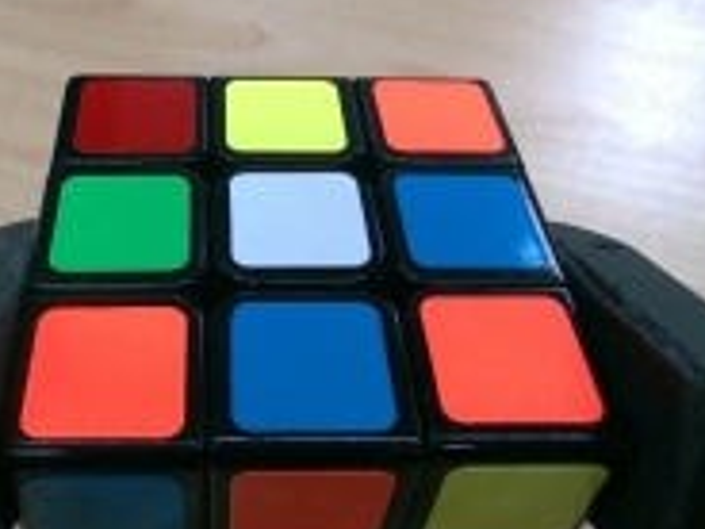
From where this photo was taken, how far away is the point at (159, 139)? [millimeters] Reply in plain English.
From the lens, the point at (159, 139) is about 88 mm away.
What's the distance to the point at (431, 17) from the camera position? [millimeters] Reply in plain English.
The depth of the point at (431, 17) is 234 mm.
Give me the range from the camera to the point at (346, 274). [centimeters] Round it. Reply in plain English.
The distance from the camera to the point at (346, 274) is 8 cm.
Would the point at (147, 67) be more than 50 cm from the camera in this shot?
No
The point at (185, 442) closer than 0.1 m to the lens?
Yes
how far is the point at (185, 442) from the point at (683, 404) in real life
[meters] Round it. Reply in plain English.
The actual distance between the point at (683, 404) and the point at (185, 442) is close to 0.04 m.
